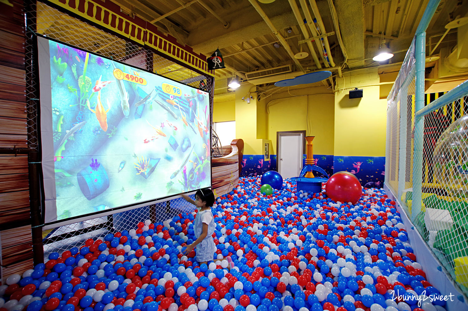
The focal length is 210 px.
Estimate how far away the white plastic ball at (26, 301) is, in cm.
144.2
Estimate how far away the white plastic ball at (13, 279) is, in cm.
160.8
